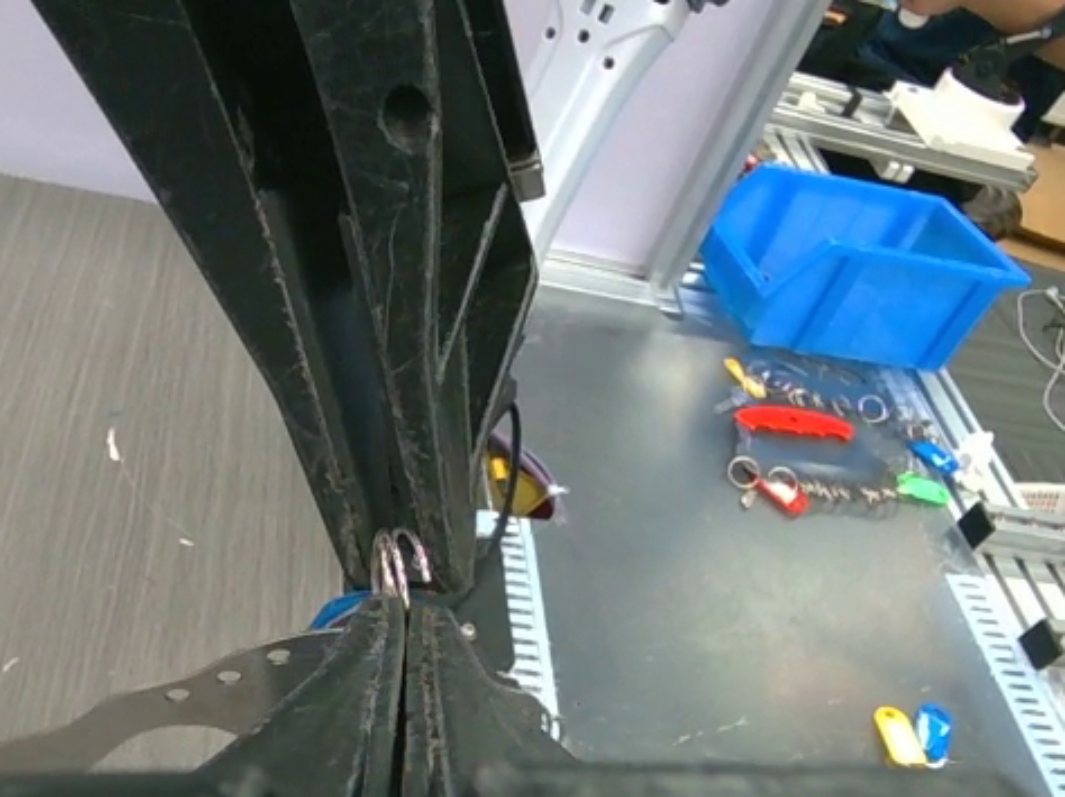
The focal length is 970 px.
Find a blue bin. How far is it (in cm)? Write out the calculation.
Pixel: (854, 275)
Endpoints: (707, 244), (996, 297)
Size in pixels = sqrt((996 - 707)^2 + (297 - 244)^2) = 294 px
Physical size: about 25.6 cm
Distance = focal length * physical size / size in pixels = 970 * 25.6 / 294 = 84.5 cm
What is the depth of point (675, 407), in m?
0.80
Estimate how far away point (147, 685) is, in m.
0.52
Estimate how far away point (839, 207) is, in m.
0.94
